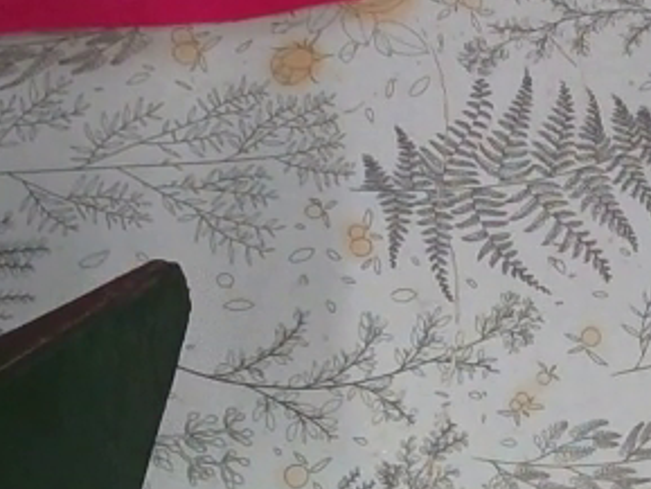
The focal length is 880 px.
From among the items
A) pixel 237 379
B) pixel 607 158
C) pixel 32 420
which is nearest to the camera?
pixel 32 420

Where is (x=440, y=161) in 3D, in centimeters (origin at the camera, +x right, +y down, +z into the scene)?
(5.0, -3.6, 37.6)

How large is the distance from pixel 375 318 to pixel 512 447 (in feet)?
0.25

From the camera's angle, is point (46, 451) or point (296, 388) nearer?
point (46, 451)

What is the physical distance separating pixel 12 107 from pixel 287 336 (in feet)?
0.47

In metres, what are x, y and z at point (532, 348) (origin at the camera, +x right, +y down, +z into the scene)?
(0.088, 0.044, 0.366)

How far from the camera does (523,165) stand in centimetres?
37.8

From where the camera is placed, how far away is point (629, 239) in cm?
37.7

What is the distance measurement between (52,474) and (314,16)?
30.1 centimetres

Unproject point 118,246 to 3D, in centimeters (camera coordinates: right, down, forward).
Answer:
(-8.0, 0.0, 36.0)

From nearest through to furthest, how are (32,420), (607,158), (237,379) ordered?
1. (32,420)
2. (237,379)
3. (607,158)

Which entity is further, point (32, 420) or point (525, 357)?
point (525, 357)

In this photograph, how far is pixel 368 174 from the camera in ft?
1.22

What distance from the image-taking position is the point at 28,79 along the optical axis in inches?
14.47

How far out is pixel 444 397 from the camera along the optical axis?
1.181 feet

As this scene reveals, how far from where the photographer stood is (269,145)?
37.1 centimetres

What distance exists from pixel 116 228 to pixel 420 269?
12.2 centimetres

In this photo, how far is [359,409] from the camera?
14.05 inches

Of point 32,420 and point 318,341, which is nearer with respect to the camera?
point 32,420

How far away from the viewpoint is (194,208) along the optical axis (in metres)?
0.36

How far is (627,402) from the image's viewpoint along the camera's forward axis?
366 mm

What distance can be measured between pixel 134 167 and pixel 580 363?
0.661 feet

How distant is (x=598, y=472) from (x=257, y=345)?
150 mm
